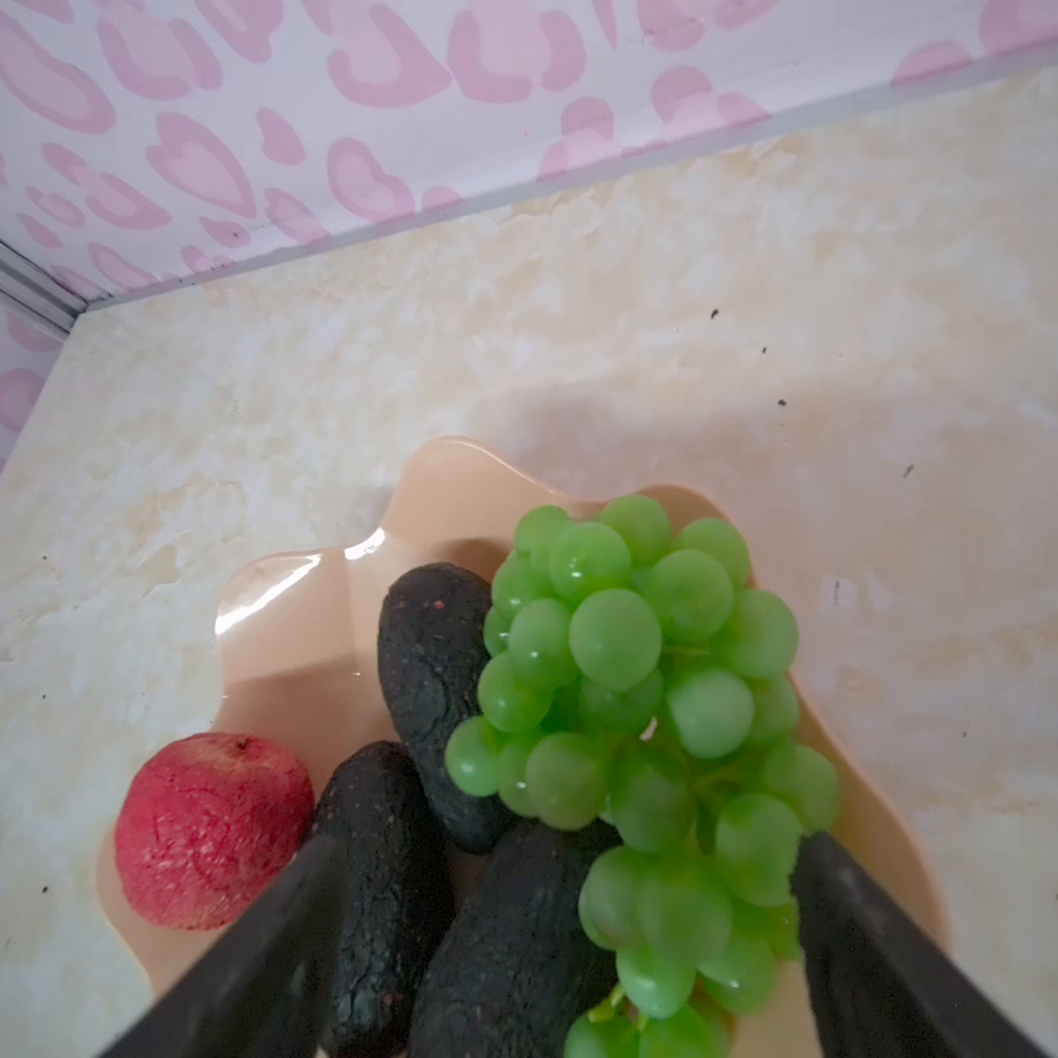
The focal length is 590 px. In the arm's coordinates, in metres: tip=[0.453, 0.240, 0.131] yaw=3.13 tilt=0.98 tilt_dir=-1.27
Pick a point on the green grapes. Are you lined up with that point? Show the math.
Green grapes: at (637, 677)
Spot straight below the gripper: (630, 857)
Offset right in the picture ≈ 0.010 m
Offset up in the picture ≈ 0.031 m
Picture right, in the arm's axes = (cos(yaw), sin(yaw)) = (cos(3.13), sin(3.13)) = (-1.000, 0.012)
Picture up, in the arm's axes = (-sin(yaw), cos(yaw)) = (-0.012, -1.000)
Move = offset right × picture right + offset up × picture up = 0.010 × (-1.000, 0.012) + 0.031 × (-0.012, -1.000) = (-0.010, -0.031) m
Target = tip + move = (0.453, 0.240) + (-0.010, -0.031) = (0.443, 0.209) m
Length of the move = √((-0.010)² + (-0.031)²) = 0.033 m
Lined up (within 0.02 m)? 0.033 ≥ 0.02, so no
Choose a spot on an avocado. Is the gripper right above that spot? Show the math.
Avocado: at (510, 935)
Spot straight below the gripper: (630, 857)
Offset right in the picture ≈ -0.045 m
Offset up in the picture ≈ -0.019 m
Picture right, in the arm's axes = (cos(yaw), sin(yaw)) = (cos(3.13), sin(3.13)) = (-1.000, 0.012)
Picture up, in the arm's axes = (-sin(yaw), cos(yaw)) = (-0.012, -1.000)
Move = offset right × picture right + offset up × picture up = -0.045 × (-1.000, 0.012) + (-0.019) × (-0.012, -1.000) = (0.045, 0.018) m
Target = tip + move = (0.453, 0.240) + (0.045, 0.018) = (0.498, 0.258) m
Length of the move = √(0.045² + 0.018²) = 0.048 m
Lined up (within 0.02 m)? 0.048 ≥ 0.02, so no
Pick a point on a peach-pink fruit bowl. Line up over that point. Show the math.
Peach-pink fruit bowl: at (309, 631)
Spot straight below the gripper: (630, 857)
Offset right in the picture ≈ -0.135 m
Offset up in the picture ≈ 0.070 m
Picture right, in the arm's axes = (cos(yaw), sin(yaw)) = (cos(3.13), sin(3.13)) = (-1.000, 0.012)
Picture up, in the arm's axes = (-sin(yaw), cos(yaw)) = (-0.012, -1.000)
Move = offset right × picture right + offset up × picture up = -0.135 × (-1.000, 0.012) + 0.070 × (-0.012, -1.000) = (0.134, -0.072) m
Target = tip + move = (0.453, 0.240) + (0.134, -0.072) = (0.587, 0.168) m
Length of the move = √(0.134² + (-0.072)²) = 0.152 m
Already lined up (within 0.02 m)? 0.152 ≥ 0.02, so no
